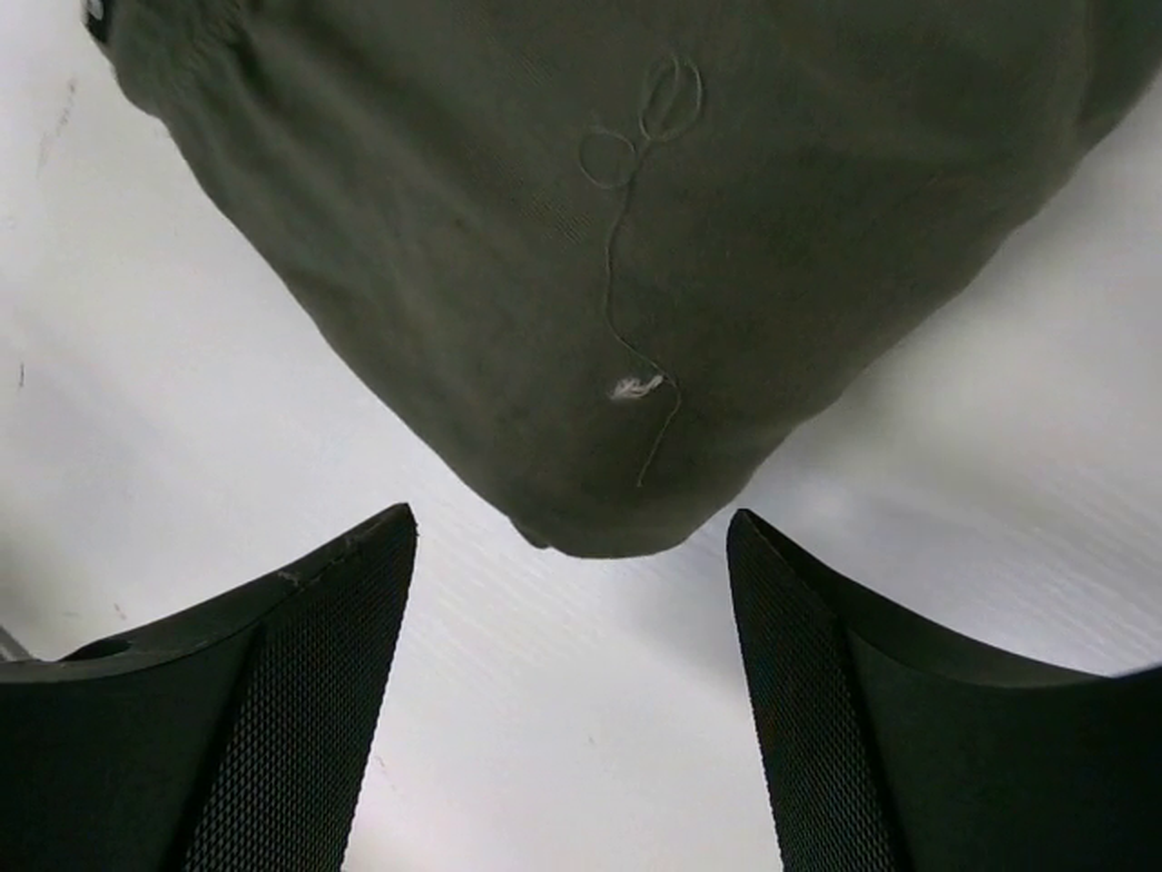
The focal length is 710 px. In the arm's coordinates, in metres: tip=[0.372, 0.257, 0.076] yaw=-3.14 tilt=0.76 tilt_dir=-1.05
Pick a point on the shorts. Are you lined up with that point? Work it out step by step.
Shorts: pixel (618, 273)
Spot straight below the gripper: (591, 504)
Gap right in the picture: about 0.009 m
Gap up in the picture: about 0.051 m
Picture right, in the arm's axes = (cos(yaw), sin(yaw)) = (cos(-3.14), sin(-3.14)) = (-1.000, -0.002)
Picture up, in the arm's axes = (-sin(yaw), cos(yaw)) = (0.002, -1.000)
Move = gap right * picture right + gap up * picture up = 0.009 * (-1.000, -0.002) + 0.051 * (0.002, -1.000) = (-0.009, -0.051) m
Goal = tip + move = (0.372, 0.257) + (-0.009, -0.051) = (0.363, 0.206) m
Length of the move = sqrt((-0.009)^2 + (-0.051)^2) = 0.052 m
Lined up (within 0.02 m)? 0.052 >= 0.02, so no
